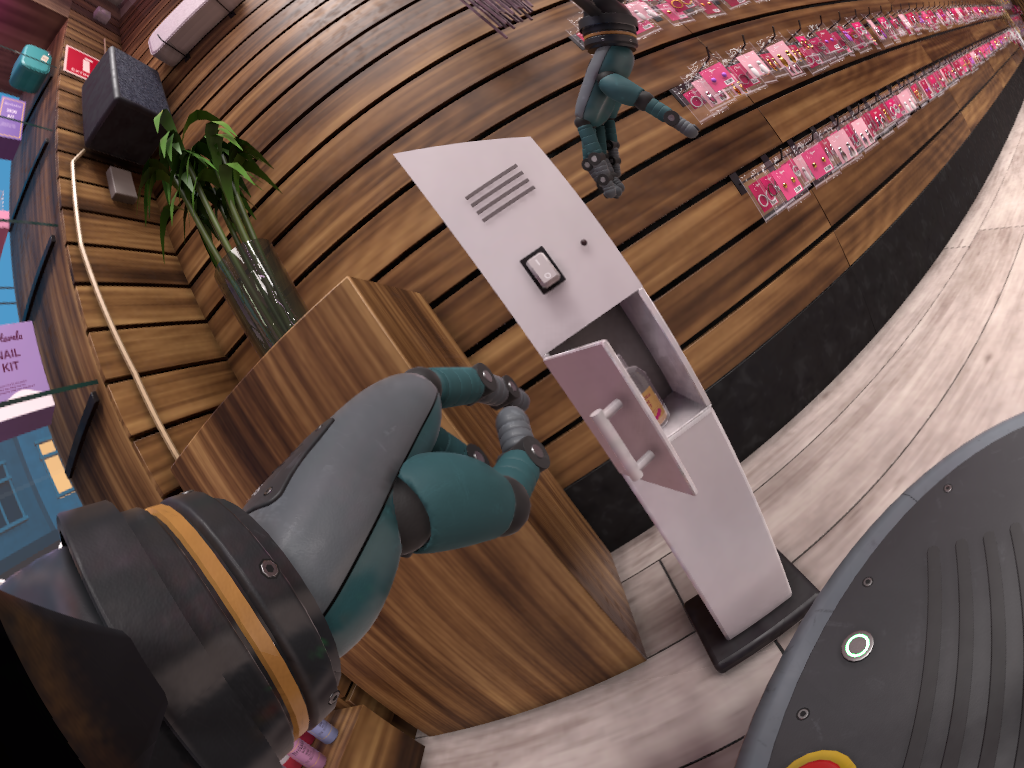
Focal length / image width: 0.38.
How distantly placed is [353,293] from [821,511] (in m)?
0.692

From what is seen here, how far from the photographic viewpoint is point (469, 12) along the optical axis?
1.811ft

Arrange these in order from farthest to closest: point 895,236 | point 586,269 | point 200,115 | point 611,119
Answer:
point 895,236
point 200,115
point 611,119
point 586,269

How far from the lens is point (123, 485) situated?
0.398 m

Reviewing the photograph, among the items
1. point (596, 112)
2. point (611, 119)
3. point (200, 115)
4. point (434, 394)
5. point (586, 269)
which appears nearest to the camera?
point (434, 394)

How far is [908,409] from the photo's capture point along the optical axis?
1.374ft

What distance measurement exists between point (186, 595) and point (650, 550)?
0.742 m

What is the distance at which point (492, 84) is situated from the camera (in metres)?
0.586

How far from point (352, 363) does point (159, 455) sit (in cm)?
40.6

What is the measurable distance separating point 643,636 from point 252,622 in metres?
0.602

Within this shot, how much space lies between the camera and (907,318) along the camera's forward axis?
56.5 centimetres

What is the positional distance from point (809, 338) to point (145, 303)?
134.0cm

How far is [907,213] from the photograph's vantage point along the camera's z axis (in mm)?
570

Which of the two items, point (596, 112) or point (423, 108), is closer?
point (596, 112)

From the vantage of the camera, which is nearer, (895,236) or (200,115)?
(200,115)

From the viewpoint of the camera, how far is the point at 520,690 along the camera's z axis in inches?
17.50

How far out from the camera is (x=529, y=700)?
44.9 cm

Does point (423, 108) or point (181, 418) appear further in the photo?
point (423, 108)

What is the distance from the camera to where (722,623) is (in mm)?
348

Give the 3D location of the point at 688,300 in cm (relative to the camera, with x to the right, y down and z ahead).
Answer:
(31.8, -15.1, 64.3)

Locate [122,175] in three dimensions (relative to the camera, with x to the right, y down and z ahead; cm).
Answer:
(-92.5, -49.5, 49.1)

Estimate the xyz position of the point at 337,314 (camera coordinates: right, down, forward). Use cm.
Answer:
(-17.8, -7.1, 36.6)

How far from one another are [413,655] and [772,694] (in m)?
0.457
